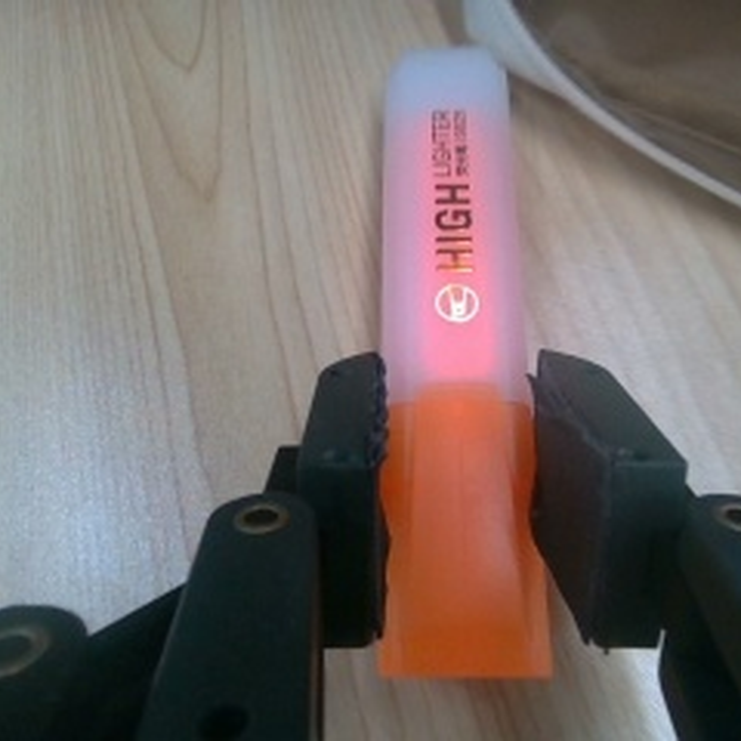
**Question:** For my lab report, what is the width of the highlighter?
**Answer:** 19 mm

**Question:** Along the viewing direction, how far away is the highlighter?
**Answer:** 79 mm

